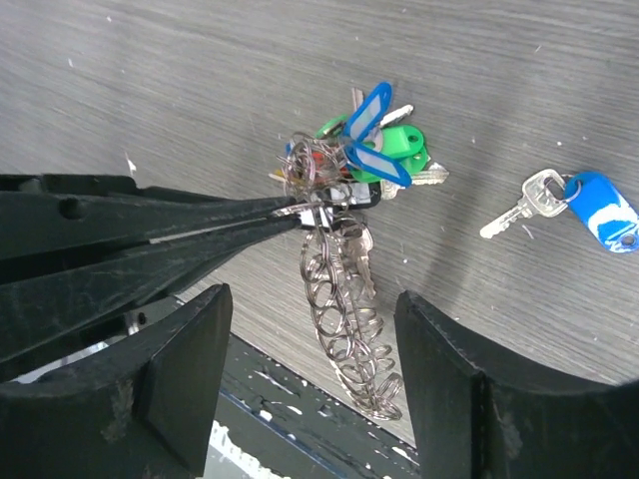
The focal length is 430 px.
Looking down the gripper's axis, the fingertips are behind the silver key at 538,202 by 8.9 cm.
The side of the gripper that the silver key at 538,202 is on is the right.
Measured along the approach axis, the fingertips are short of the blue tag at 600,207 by 7.5 cm.
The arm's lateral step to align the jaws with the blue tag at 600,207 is 14.9 cm to the right.
